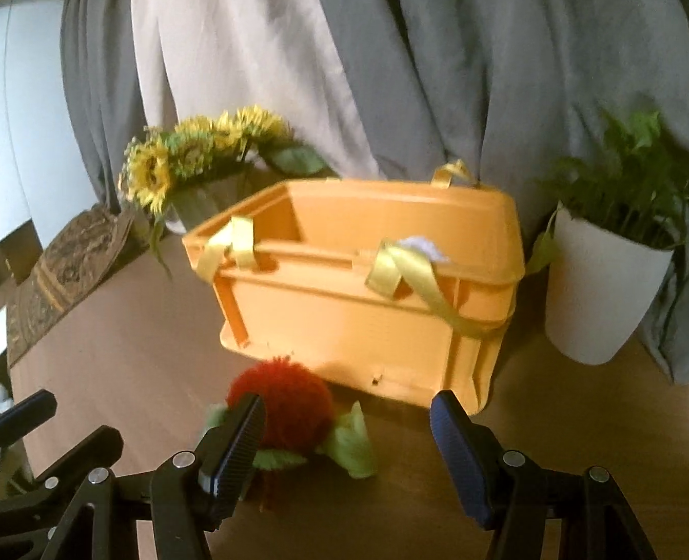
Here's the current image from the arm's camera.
Does the red toy @ <287, 400> or the crate @ <369, 307> sit farther from the camera? -> crate
Which is closer: the white plant pot @ <599, 297>, the surface at <572, 375>? -> white plant pot @ <599, 297>
what depth is the surface at <291, 324> at
(in mm) Roughly is fine. Digits only. -> 284
how about the surface at <445, 195>, is it farther than 700 mm from the camera
True or false? -> False
Along the viewing direction, how far away is the surface at <475, 322>, in mm? Roughly is fine. Digits only. -> 178
170 mm — is the surface at <340, 334> closer than that to the camera? True or false? -> False
Distance from the white plant pot @ <599, 297> to the red toy @ <287, 400>, in mm? Roughly is fine. Digits only. -> 281
